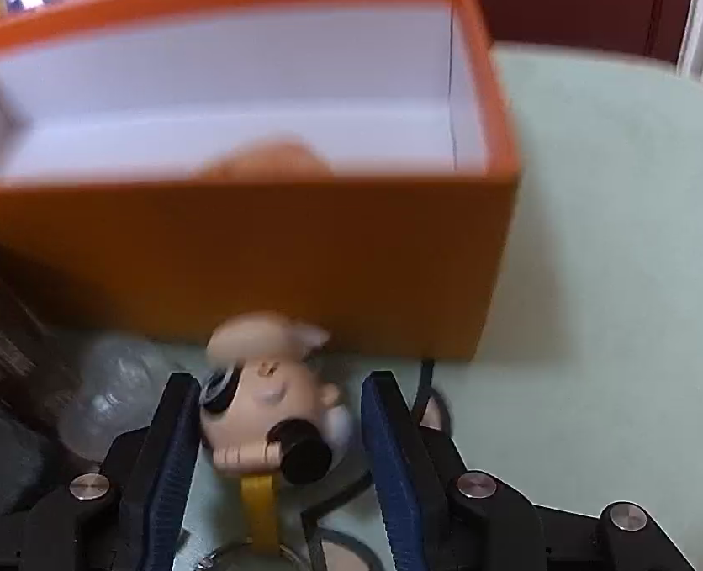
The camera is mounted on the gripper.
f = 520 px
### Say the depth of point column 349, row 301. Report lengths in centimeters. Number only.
12.0

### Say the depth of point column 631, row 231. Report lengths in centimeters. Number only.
16.7

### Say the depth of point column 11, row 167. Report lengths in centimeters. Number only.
21.2

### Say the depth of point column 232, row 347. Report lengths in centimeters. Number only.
10.8

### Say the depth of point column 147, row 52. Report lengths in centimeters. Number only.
20.4

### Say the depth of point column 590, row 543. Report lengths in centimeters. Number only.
7.0

